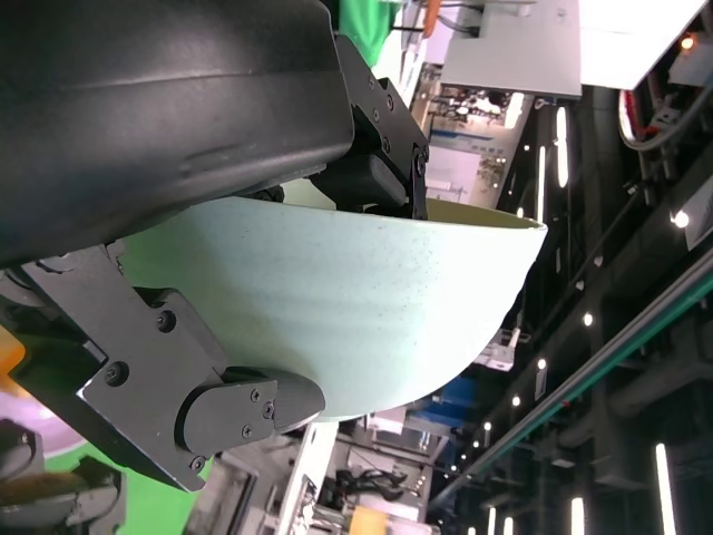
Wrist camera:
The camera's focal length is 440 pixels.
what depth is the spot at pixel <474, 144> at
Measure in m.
About 5.20 m.

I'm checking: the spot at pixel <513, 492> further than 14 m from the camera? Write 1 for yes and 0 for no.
0

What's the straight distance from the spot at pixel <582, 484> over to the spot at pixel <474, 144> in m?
About 4.29 m.

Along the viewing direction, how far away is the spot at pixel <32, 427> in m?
About 0.32 m.

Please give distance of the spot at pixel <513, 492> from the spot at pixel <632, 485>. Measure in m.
About 2.49 m.

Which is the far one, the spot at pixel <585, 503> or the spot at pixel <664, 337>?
The spot at pixel <585, 503>.

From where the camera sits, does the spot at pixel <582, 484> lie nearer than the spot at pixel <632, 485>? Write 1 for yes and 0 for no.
0

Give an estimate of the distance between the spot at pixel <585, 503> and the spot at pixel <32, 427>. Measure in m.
About 5.95 m.

